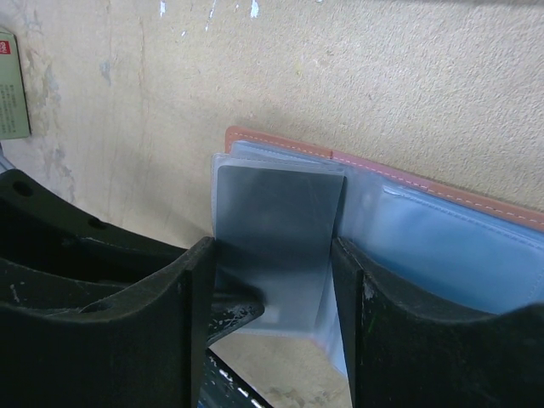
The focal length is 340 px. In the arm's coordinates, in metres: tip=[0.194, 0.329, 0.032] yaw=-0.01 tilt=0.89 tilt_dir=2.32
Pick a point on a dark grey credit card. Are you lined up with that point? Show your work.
Dark grey credit card: at (276, 229)
Going straight down, the gripper lands at: (275, 244)
Offset right in the picture ≈ 0.002 m
Offset up in the picture ≈ 0.007 m
Picture right, in the arm's axes = (cos(yaw), sin(yaw)) = (cos(-0.01), sin(-0.01)) = (1.000, -0.010)
Picture up, in the arm's axes = (-sin(yaw), cos(yaw)) = (0.010, 1.000)
Move = offset right * picture right + offset up * picture up = 0.002 * (1.000, -0.010) + 0.007 * (0.010, 1.000) = (0.002, 0.007) m
Target = tip + move = (0.194, 0.329) + (0.002, 0.007) = (0.196, 0.336) m
Length of the move = sqrt(0.002^2 + 0.007^2) = 0.007 m
Lined up (within 0.02 m)? 0.007 < 0.02, so yes
